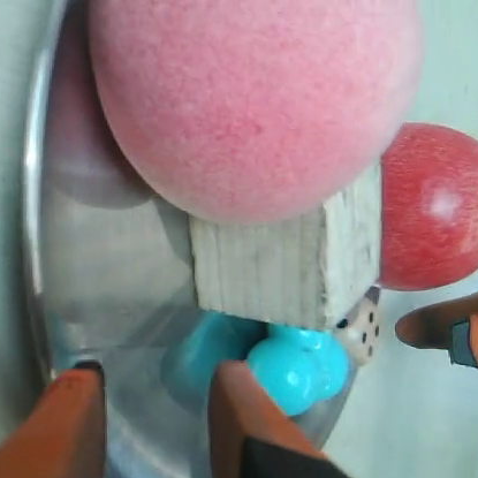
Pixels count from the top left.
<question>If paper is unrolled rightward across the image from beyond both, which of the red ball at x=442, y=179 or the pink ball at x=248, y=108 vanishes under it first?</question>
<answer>The pink ball</answer>
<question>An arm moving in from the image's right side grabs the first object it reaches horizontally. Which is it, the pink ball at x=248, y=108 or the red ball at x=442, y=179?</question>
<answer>The red ball</answer>
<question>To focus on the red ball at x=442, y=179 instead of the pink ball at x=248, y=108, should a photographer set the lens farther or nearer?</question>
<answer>Farther</answer>
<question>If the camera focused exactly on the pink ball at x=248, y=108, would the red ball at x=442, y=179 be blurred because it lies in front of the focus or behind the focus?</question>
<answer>Behind the focus</answer>
